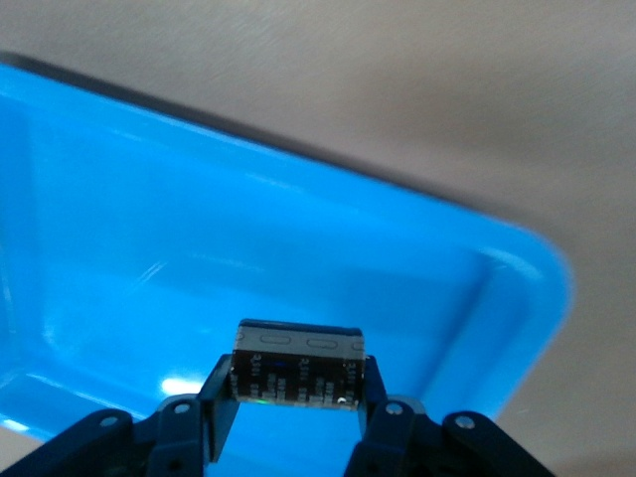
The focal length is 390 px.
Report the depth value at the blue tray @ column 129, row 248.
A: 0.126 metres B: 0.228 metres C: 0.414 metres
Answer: B
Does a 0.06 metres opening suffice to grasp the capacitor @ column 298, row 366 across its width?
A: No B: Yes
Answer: B
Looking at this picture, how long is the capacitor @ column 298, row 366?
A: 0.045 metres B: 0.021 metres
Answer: A
